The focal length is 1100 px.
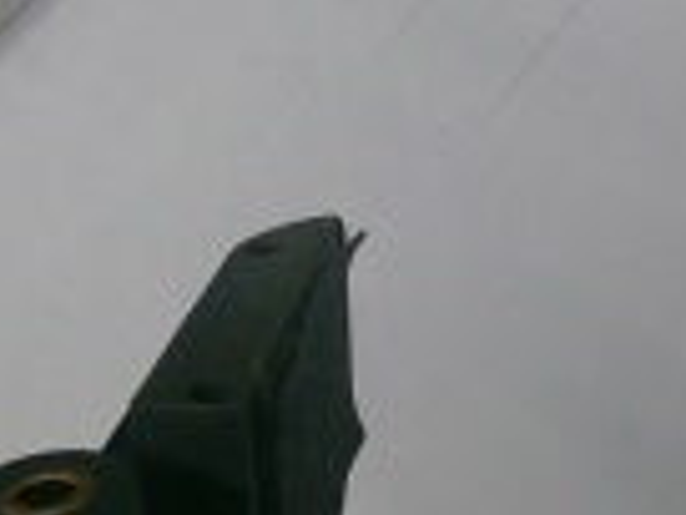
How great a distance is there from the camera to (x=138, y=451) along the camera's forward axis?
7.6cm

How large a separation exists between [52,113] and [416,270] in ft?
0.33

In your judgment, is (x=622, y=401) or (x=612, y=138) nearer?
(x=622, y=401)

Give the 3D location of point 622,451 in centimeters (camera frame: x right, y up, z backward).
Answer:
(4.6, -3.2, -17.5)

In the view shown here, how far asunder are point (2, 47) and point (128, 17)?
0.03 meters

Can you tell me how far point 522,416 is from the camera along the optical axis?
0.18 meters

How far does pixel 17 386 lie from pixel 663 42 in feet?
0.47

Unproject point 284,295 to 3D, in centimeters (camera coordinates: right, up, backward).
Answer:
(-0.4, -0.3, -9.1)

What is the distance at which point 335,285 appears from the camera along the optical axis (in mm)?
99

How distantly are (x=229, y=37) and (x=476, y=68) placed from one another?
60 mm

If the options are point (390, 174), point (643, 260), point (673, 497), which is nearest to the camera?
point (673, 497)

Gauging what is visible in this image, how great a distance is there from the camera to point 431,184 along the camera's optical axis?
213 mm

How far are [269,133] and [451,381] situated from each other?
0.07m

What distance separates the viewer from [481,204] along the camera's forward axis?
0.680 feet

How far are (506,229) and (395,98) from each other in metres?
0.04

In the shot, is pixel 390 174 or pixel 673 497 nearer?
pixel 673 497

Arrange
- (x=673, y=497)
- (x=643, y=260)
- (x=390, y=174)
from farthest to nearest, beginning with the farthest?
1. (x=390, y=174)
2. (x=643, y=260)
3. (x=673, y=497)

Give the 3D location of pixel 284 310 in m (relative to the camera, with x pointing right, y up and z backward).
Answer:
(-0.004, -0.004, -0.089)

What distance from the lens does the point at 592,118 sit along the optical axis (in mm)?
208

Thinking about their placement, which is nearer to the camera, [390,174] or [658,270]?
[658,270]

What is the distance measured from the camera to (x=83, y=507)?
0.07m

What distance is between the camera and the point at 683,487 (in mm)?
169

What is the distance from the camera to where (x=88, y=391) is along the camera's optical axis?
8.59 inches
